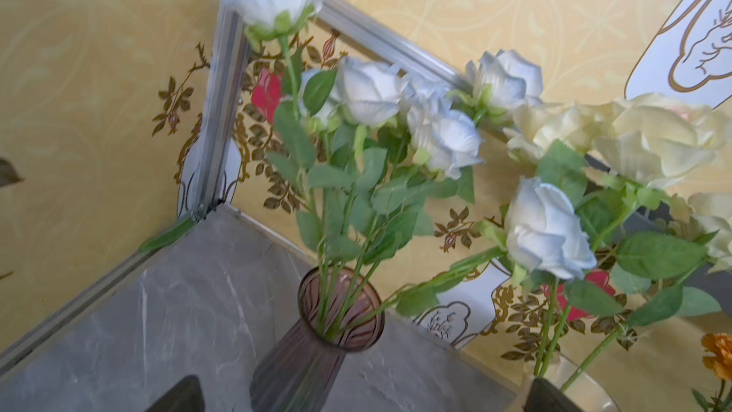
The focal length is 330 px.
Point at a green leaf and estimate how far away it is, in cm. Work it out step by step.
Pixel: (653, 255)
Endpoints: (652, 279), (666, 234)
Apparent size = √((666 − 652)² + (279 − 234)²) = 47 px
True size ≈ 3.3 cm
Distance = focal length × true size ÷ apparent size = 330 × 3.3 ÷ 47 = 23.2 cm
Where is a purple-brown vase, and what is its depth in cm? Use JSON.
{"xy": [295, 374], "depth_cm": 37.0}
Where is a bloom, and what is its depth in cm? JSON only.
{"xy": [548, 243], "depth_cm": 23.6}
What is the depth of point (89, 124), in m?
0.357
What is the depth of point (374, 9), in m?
0.442
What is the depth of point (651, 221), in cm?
32.2
